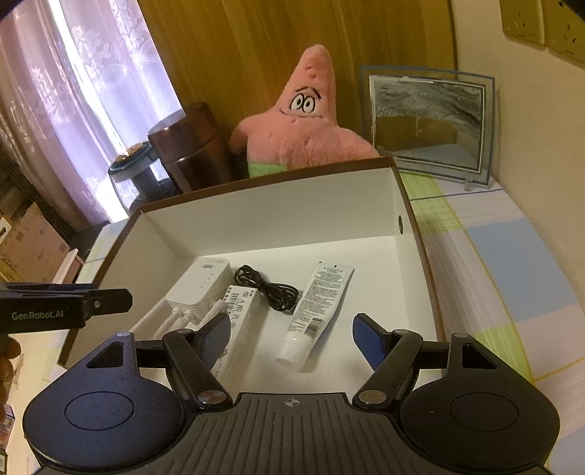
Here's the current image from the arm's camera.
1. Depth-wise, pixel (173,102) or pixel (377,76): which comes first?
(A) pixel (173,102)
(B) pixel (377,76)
B
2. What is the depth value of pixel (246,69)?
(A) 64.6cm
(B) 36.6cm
B
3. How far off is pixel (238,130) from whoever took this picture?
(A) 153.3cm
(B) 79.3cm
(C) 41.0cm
C
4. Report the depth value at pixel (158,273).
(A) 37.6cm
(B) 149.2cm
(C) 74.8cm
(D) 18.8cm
A
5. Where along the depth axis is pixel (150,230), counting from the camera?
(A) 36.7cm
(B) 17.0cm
A
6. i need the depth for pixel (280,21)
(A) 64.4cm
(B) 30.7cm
B
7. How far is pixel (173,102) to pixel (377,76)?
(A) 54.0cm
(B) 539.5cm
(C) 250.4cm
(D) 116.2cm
D
